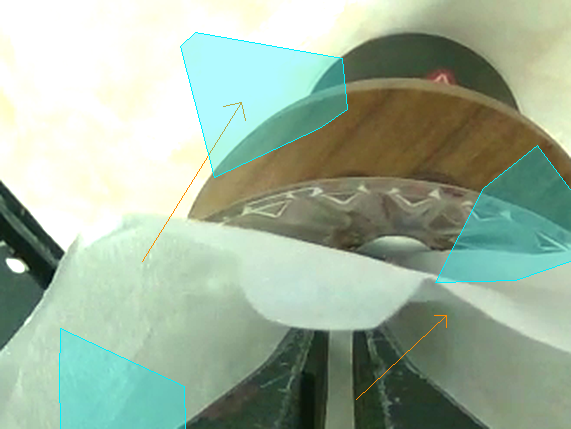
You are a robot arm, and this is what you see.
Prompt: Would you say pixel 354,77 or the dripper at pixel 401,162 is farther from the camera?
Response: Pixel 354,77 is further away.

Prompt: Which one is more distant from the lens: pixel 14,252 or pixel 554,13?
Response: Pixel 14,252 is the more distant one.

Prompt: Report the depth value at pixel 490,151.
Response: About 0.131 meters.

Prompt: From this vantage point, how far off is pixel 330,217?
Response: 0.125 meters, roughly.

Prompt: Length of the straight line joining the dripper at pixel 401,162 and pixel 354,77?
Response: Just about 0.125 meters.

